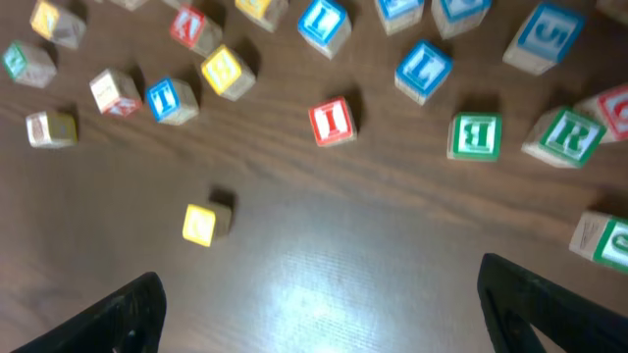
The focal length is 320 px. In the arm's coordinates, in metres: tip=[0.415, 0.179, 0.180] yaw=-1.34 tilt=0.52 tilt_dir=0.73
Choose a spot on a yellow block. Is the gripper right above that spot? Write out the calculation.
Yellow block: pixel (221, 69)
Going straight down, the gripper lands at: (369, 219)
Gap right in the image: about -0.123 m
Gap up in the image: about 0.131 m
Image right, in the arm's axes = (cos(yaw), sin(yaw)) = (cos(-1.34), sin(-1.34)) = (0.229, -0.973)
Image up, in the arm's axes = (-sin(yaw), cos(yaw)) = (0.973, 0.229)
Move = gap right * image right + gap up * image up = -0.123 * (0.229, -0.973) + 0.131 * (0.973, 0.229) = (0.099, 0.150) m
New position = tip + move = (0.415, 0.179) + (0.099, 0.150) = (0.514, 0.329) m
Length of the move = sqrt(0.099^2 + 0.150^2) = 0.180 m
Lined up (within 0.02 m)? 0.180 >= 0.02, so no
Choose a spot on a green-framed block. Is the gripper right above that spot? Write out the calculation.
Green-framed block: pixel (474, 143)
Going straight down, the gripper lands at: (369, 219)
Gap right in the image: about 0.077 m
Gap up in the image: about 0.060 m
Image right, in the arm's axes = (cos(yaw), sin(yaw)) = (cos(-1.34), sin(-1.34)) = (0.229, -0.973)
Image up, in the arm's axes = (-sin(yaw), cos(yaw)) = (0.973, 0.229)
Move = gap right * image right + gap up * image up = 0.077 * (0.229, -0.973) + 0.060 * (0.973, 0.229) = (0.076, -0.061) m
New position = tip + move = (0.415, 0.179) + (0.076, -0.061) = (0.491, 0.118) m
Length of the move = sqrt(0.076^2 + (-0.061)^2) = 0.097 m
Lined up (within 0.02 m)? 0.097 >= 0.02, so no
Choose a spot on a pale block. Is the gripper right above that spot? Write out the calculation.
Pale block: pixel (51, 127)
Going straight down, the gripper lands at: (369, 219)
Gap right in the image: about -0.331 m
Gap up in the image: about 0.090 m
Image right, in the arm's axes = (cos(yaw), sin(yaw)) = (cos(-1.34), sin(-1.34)) = (0.229, -0.973)
Image up, in the arm's axes = (-sin(yaw), cos(yaw)) = (0.973, 0.229)
Move = gap right * image right + gap up * image up = -0.331 * (0.229, -0.973) + 0.090 * (0.973, 0.229) = (0.012, 0.343) m
New position = tip + move = (0.415, 0.179) + (0.012, 0.343) = (0.427, 0.522) m
Length of the move = sqrt(0.012^2 + 0.343^2) = 0.343 m
Lined up (within 0.02 m)? 0.343 >= 0.02, so no
